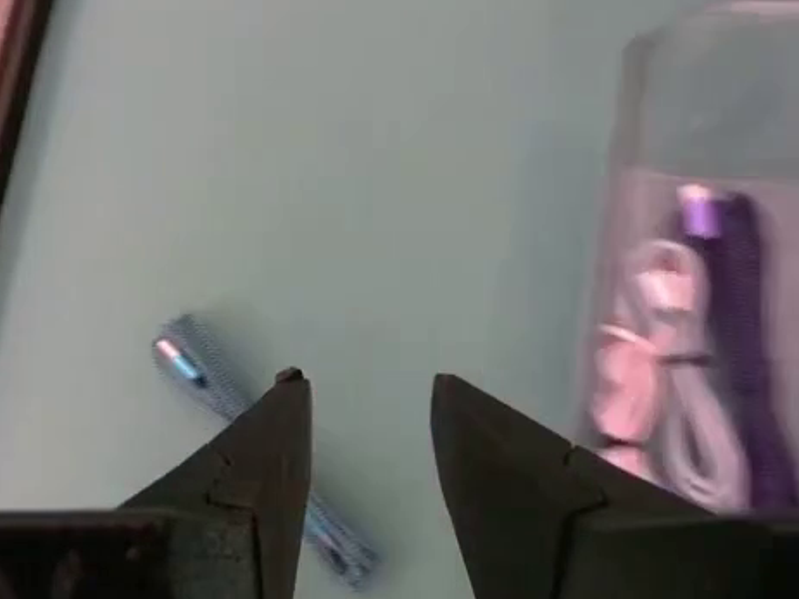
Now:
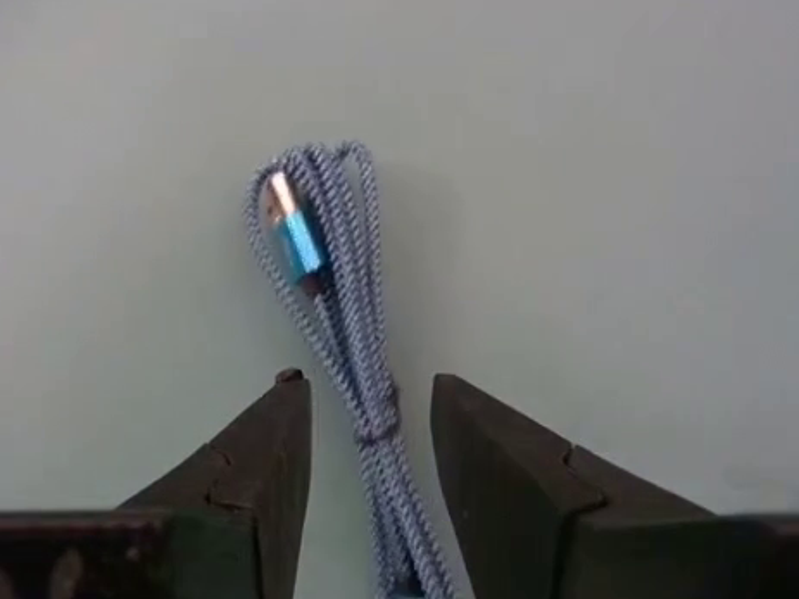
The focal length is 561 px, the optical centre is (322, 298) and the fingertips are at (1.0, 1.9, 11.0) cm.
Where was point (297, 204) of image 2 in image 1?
[176, 351]
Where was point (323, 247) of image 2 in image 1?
[195, 367]
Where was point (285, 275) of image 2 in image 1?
[178, 384]
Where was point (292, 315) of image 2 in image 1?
[187, 401]
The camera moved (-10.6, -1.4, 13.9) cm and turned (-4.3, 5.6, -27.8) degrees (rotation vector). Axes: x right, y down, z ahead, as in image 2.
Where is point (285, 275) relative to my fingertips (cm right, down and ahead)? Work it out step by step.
In image 1: (178, 384)
Lens distortion: small
With the camera's turn undone = (178, 384) rotated by (4.3, -5.6, 27.8) degrees = (106, 253)
Disparity in x = 106 - 285 = -179 px
Pixels from centre = 106 - 322 = -216 px
Depth = (focal length * move right - pixels from centre * move ahead) / disparity = (561 * (-10.6) - (-216) * 13.9) / (-179) = (-5946.6 - (-3002.4)) / (-179) = -2944.2 / (-179) = 16.4 cm
Right of the camera = (x - centre x) * depth / focal length = (285 - 322) * 16.4 / 561 = -1.1 cm
Down from the camera = (y - centre y) * depth / focal length = (275 - 298) * 16.4 / 561 = -0.7 cm
Offset = (right, down, depth) - fingertips = (-1.1, -0.7, 16.4) - (1.0, 1.9, 11.0) = (-2.1, -2.6, 5.4) cm
Between the fingers? no
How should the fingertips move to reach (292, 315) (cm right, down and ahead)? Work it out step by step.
In image 1: (187, 401)
Lens distortion: small
With the camera's turn undone = (187, 401) rotated by (4.3, -5.6, 27.8) degrees = (107, 272)
Disparity in x = 107 - 292 = -185 px
Pixels from centre = 107 - 322 = -215 px
Depth = (focal length * move right - pixels from centre * move ahead) / disparity = (561 * (-10.6) - (-215) * 13.9) / (-185) = (-5946.6 - (-2988.5)) / (-185) = -2958.1 / (-185) = 16.0 cm
Right of the camera = (x - centre x) * depth / focal length = (292 - 322) * 16.0 / 561 = -0.9 cm
Down from the camera = (y - centre y) * depth / focal length = (315 - 298) * 16.0 / 561 = 0.5 cm
Offset = (right, down, depth) - fingertips = (-0.9, 0.5, 16.0) - (1.0, 1.9, 11.0) = (-1.9, -1.4, 5.0) cm
Between the fingers? no
